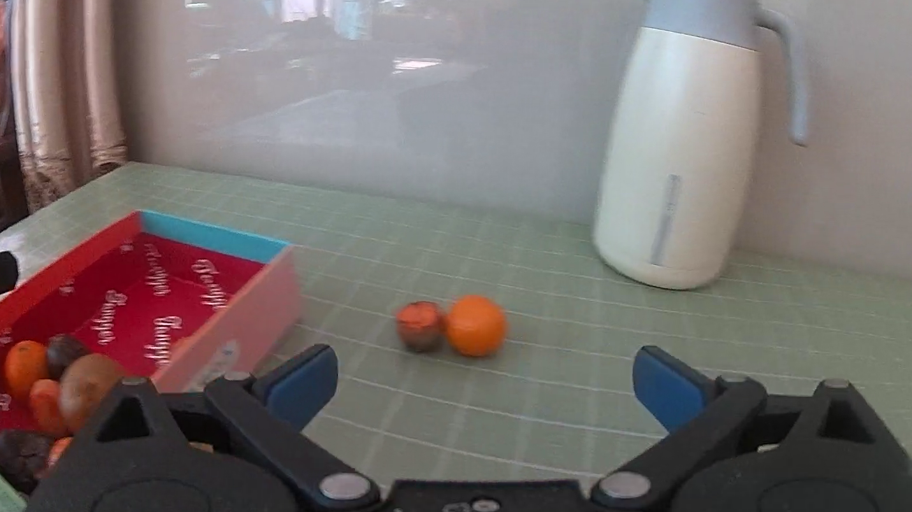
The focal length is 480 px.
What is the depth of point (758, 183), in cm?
44.6
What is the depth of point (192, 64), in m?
0.546
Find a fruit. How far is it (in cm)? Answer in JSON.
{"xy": [474, 327], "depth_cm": 28.7}
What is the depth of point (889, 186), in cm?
40.1
